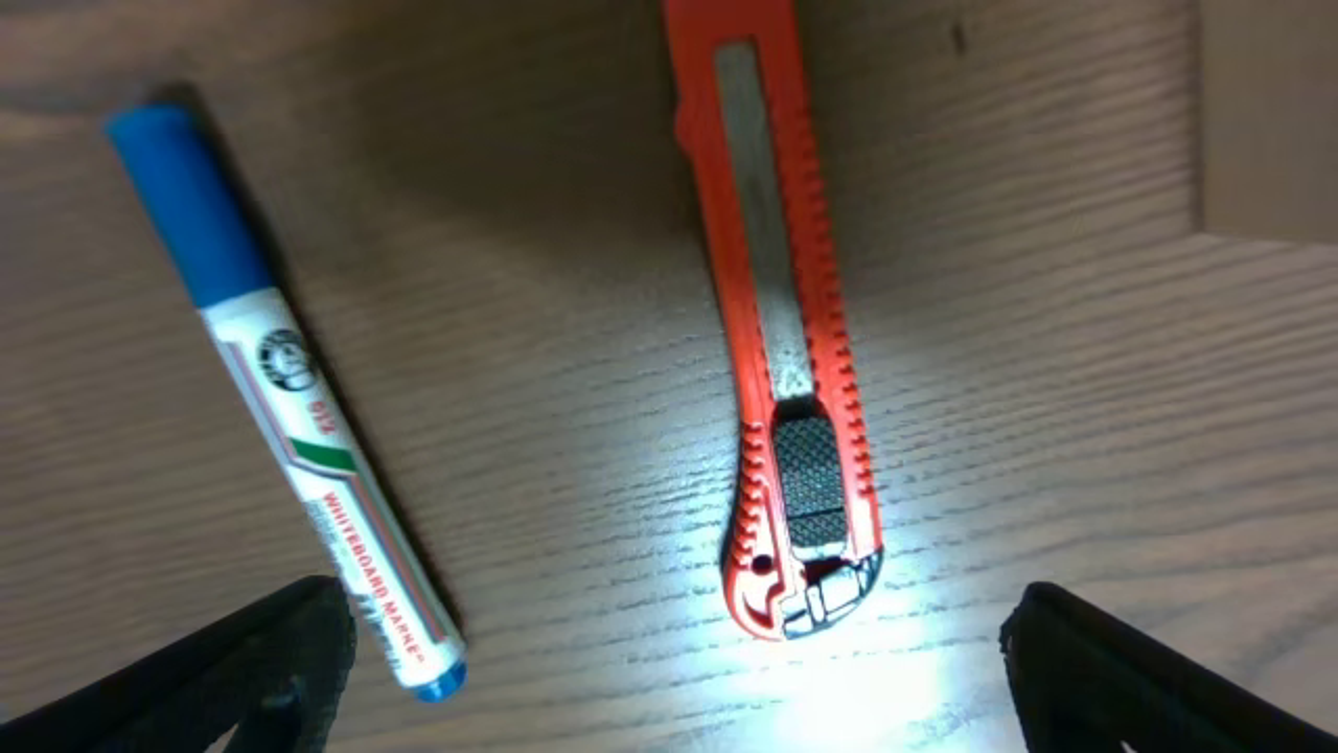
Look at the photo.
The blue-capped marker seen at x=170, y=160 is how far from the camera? about 0.128 m
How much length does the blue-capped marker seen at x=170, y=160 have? about 0.138 m
